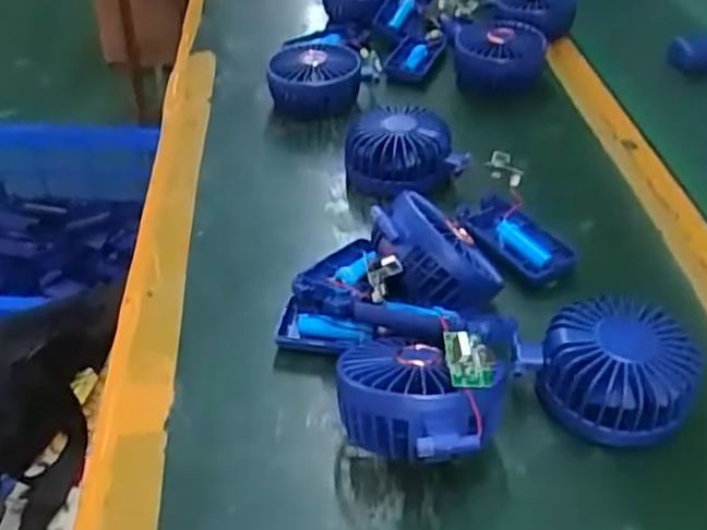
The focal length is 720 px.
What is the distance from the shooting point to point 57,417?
664 mm

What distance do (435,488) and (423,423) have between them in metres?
0.062

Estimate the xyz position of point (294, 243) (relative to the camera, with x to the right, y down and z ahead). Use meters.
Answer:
(-0.046, -0.016, 0.552)

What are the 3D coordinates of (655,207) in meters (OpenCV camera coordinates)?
(0.241, -0.046, 0.576)

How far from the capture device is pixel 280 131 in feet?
2.202

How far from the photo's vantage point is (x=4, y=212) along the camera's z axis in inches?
54.09

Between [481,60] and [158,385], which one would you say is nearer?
[158,385]

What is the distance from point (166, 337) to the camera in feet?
1.575

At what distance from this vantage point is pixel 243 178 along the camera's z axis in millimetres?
629

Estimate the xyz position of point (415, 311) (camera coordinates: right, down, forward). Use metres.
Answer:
(0.037, 0.028, 0.428)

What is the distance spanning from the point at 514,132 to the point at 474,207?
14.9 cm

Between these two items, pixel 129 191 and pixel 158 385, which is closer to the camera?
pixel 158 385

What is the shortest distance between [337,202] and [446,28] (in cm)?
33.7

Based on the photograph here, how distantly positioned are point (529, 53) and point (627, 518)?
0.490 meters

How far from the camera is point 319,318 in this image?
46.3 cm

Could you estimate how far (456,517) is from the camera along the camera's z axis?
374 mm

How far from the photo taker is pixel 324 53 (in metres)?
0.693

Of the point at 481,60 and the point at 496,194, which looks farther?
the point at 481,60

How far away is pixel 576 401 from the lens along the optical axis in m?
0.399

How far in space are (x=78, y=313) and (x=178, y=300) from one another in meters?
0.237

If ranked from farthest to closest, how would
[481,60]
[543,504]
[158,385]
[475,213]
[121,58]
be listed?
[121,58], [481,60], [475,213], [158,385], [543,504]

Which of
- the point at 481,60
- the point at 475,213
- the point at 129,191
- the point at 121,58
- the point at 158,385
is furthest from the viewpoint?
the point at 121,58

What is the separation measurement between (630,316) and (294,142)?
13.92 inches
